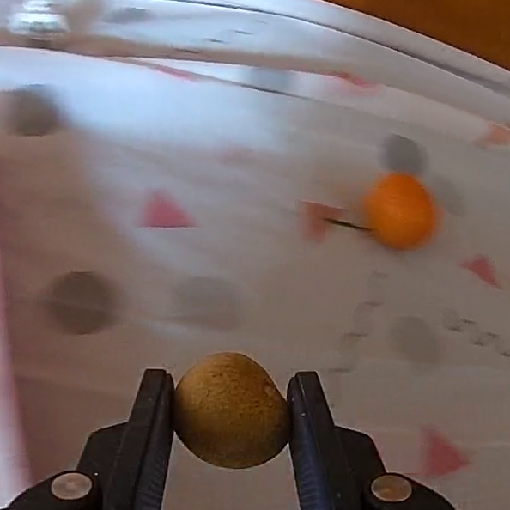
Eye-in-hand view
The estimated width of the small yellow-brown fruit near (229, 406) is 2.4 cm.
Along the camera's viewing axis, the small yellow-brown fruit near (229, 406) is 10.8 cm out.
